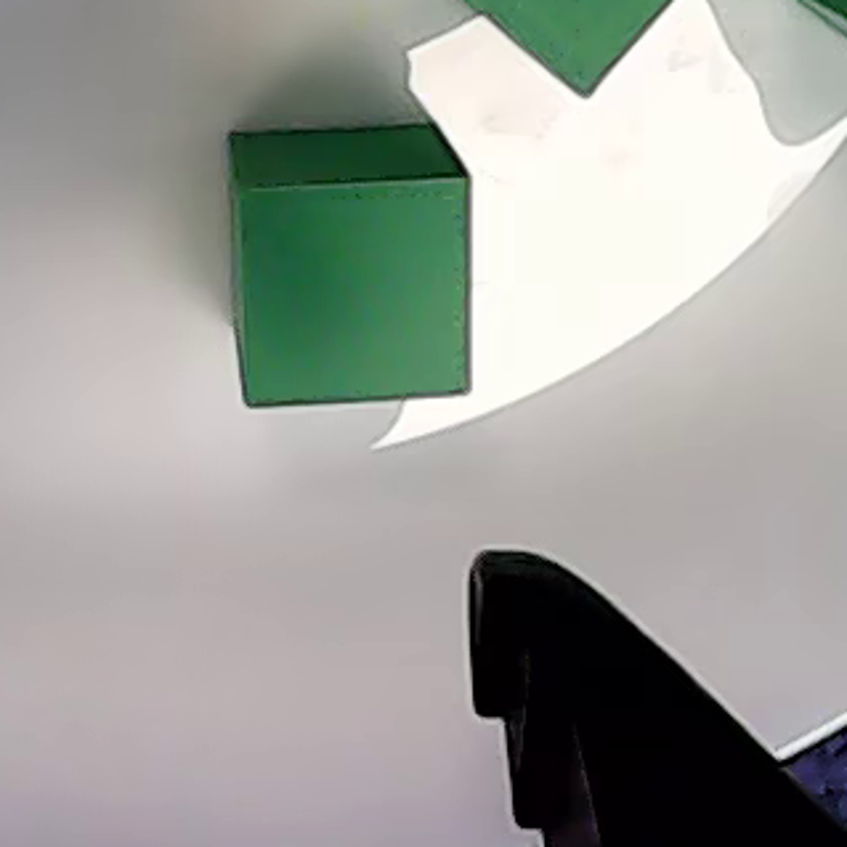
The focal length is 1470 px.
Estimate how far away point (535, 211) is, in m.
0.155
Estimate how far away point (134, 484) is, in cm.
15.6
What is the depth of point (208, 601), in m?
0.162
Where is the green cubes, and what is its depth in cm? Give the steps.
Position in the image: (351, 261)
Edge pixels: (231, 270), (467, 259)
Span in the image = √((467 - 231)² + (270 - 259)²) = 236 px
True span ≈ 2.2 cm
Depth = focal length · true span / span in the image = 1470 · 2.2 / 236 = 13.7 cm
